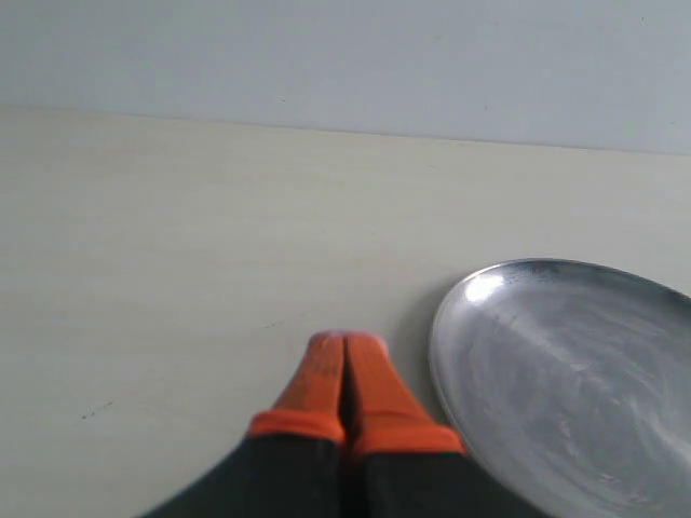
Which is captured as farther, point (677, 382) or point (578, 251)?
point (578, 251)

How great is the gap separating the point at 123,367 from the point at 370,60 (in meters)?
0.458

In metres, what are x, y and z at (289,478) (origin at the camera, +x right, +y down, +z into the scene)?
(-0.007, 0.030, 0.066)

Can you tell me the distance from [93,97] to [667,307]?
64.4 centimetres

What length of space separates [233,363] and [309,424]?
0.285m

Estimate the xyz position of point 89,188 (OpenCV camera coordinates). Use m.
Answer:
(-0.245, -0.045, 0.516)

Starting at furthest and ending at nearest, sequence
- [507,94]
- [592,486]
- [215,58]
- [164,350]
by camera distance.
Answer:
[507,94], [215,58], [164,350], [592,486]

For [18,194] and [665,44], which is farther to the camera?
[665,44]

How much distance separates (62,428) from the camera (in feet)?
0.993

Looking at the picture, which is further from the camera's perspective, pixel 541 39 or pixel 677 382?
pixel 541 39

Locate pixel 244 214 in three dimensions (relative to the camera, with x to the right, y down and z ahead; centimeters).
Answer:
(-9.3, -1.9, 50.1)

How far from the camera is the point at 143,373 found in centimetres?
33.8

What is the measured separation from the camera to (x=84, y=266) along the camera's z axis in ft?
1.378

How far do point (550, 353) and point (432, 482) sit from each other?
0.343 m

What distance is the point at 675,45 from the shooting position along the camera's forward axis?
659 mm

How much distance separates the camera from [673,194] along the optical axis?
2.051ft

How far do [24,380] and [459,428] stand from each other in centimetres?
26.4

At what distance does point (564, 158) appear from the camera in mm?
691

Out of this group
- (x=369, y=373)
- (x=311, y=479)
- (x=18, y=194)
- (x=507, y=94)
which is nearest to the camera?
(x=311, y=479)

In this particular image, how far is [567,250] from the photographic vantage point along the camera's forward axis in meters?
0.501

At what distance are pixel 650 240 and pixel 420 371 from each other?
317 millimetres

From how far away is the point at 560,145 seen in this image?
28.70 inches

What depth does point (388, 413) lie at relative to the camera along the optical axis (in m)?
0.084
